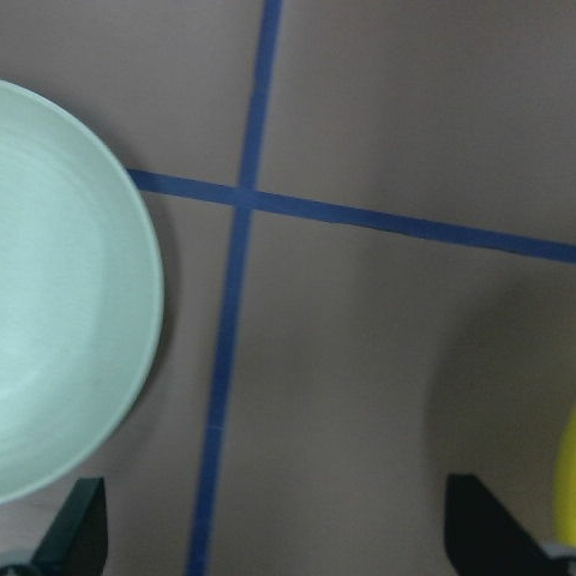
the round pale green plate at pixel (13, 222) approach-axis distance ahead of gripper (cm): 12.1
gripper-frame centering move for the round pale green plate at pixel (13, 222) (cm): left: 11.8 / up: 7.8
